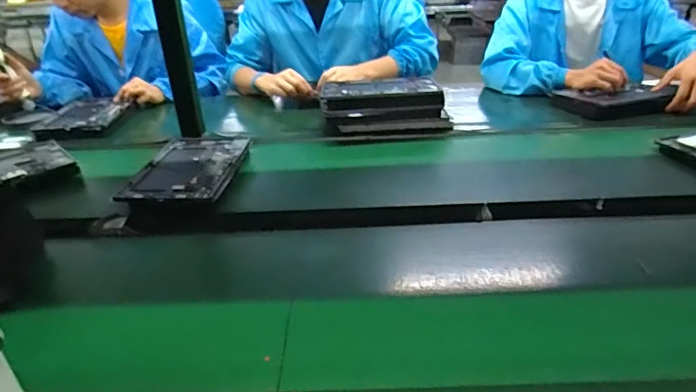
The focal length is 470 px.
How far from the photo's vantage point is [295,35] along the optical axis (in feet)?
4.331

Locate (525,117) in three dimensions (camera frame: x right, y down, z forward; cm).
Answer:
(45.4, -20.1, 121.5)

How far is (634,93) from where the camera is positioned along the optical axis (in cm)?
108.3

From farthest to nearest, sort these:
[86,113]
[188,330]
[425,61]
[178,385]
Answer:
[425,61] → [86,113] → [188,330] → [178,385]

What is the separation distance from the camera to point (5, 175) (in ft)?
2.784

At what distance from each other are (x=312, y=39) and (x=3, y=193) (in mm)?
883

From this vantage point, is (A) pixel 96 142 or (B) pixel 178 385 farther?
(A) pixel 96 142

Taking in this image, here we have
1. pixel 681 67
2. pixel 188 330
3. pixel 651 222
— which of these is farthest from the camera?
pixel 681 67

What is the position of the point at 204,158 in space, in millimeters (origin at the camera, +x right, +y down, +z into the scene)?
(-276, -72, 914)

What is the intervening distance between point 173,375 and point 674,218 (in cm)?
70.1

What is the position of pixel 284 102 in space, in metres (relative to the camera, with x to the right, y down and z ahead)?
(-0.201, -0.297, 1.503)

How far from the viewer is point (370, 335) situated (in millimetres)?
515

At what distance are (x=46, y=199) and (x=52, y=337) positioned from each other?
1.530 feet

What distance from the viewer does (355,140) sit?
3.382 feet

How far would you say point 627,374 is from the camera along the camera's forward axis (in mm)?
451

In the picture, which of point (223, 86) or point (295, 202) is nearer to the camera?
point (295, 202)

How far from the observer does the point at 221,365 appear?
49.0 cm

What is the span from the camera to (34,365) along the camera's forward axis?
476 mm

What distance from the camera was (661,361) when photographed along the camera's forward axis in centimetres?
46.3

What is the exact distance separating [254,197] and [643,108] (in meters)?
0.915

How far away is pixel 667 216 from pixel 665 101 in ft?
1.627

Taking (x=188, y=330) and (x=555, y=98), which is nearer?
(x=188, y=330)

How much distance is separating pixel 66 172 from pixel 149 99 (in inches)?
16.88
